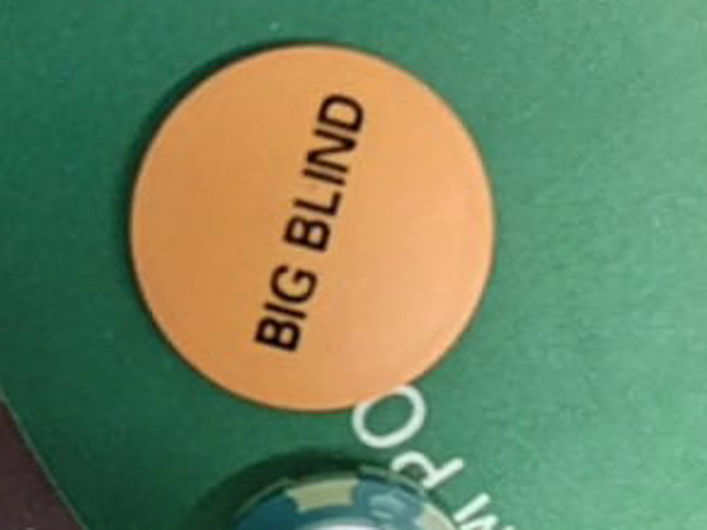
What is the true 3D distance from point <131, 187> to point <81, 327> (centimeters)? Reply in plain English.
The actual distance between point <131, 187> and point <81, 327> is close to 2.1 cm.

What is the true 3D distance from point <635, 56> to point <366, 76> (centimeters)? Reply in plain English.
The actual distance between point <635, 56> and point <366, 76> is close to 4.1 cm.

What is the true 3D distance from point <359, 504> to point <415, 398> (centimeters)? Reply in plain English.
The actual distance between point <359, 504> and point <415, 398> is close to 1.7 cm.

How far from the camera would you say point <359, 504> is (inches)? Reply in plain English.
From the viewpoint of this photo, point <359, 504> is 4.3 in away.

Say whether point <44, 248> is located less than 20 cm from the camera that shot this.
yes

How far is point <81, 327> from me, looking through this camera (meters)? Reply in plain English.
Point <81, 327> lies at roughly 0.109 m from the camera.

